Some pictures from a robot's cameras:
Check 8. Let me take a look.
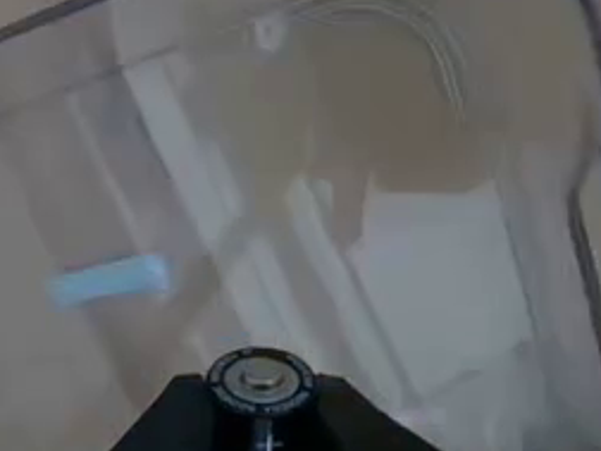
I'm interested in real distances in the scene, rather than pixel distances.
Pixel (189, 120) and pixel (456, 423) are 110 millimeters apart.
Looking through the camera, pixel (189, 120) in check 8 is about 206 millimeters away.
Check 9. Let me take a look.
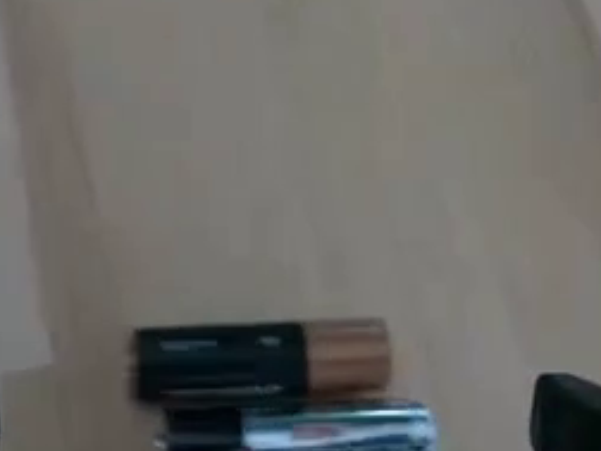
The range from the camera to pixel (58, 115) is 166 millimeters.
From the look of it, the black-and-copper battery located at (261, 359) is 142 millimeters from the camera.
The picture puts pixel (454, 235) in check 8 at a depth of 205 millimeters.
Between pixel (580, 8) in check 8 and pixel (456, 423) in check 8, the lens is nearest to pixel (580, 8) in check 8.
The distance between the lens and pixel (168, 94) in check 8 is 205 millimeters.
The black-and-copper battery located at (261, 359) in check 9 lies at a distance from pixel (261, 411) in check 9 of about 9 millimeters.
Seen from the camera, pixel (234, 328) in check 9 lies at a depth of 144 millimeters.
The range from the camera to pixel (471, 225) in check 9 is 174 millimeters.
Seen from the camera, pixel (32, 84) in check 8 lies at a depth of 210 millimeters.
